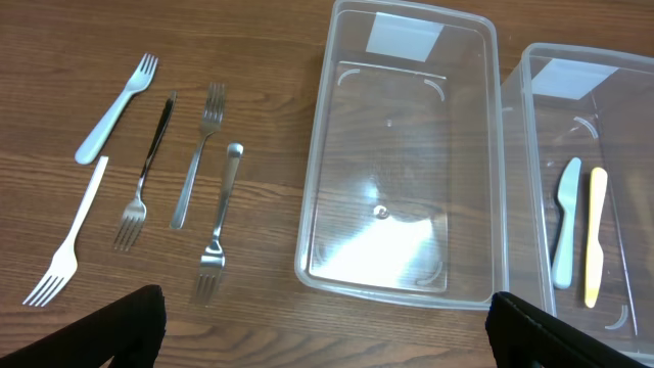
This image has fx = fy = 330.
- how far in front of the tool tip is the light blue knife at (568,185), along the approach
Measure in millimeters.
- Around 301 mm.
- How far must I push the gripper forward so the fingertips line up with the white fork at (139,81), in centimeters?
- Around 36.3 cm.
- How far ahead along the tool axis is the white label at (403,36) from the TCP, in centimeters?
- Around 37.3 cm.
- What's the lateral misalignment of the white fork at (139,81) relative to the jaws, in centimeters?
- 24.0 cm to the left.
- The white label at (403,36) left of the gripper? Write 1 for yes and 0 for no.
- 0
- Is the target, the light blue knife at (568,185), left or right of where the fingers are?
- Right.
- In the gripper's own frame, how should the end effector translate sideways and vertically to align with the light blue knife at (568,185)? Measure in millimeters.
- 302 mm to the right and 110 mm down.
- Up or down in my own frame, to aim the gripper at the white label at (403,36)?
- Up.
